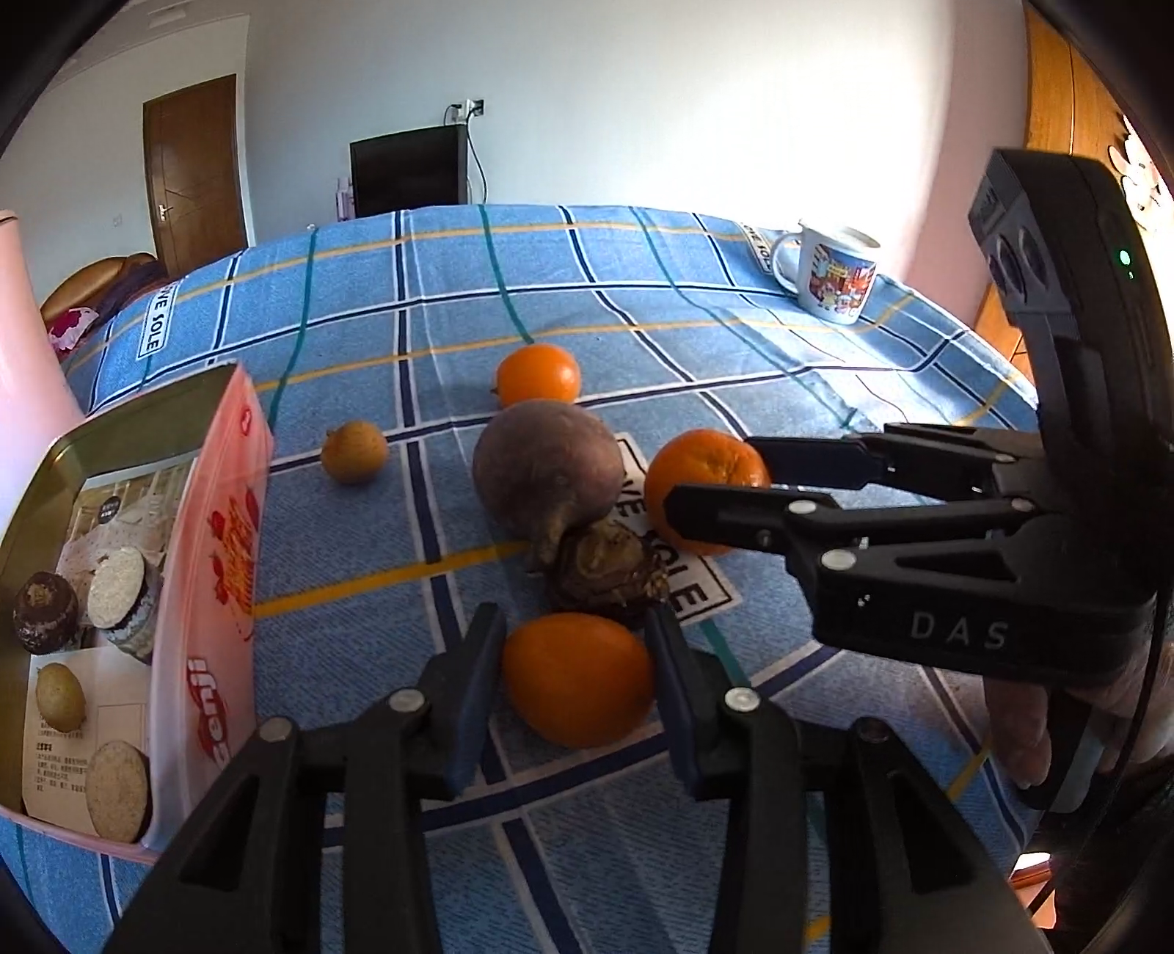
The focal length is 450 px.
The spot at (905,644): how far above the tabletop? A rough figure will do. Approx. 6 cm
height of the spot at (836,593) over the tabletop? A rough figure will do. Approx. 6 cm
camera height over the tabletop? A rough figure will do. Approx. 12 cm
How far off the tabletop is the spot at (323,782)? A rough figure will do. Approx. 4 cm
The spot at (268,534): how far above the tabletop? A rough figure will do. Approx. 0 cm
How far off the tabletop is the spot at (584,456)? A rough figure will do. Approx. 4 cm
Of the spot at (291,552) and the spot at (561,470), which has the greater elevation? The spot at (561,470)
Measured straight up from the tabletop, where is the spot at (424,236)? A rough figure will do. Approx. 4 cm
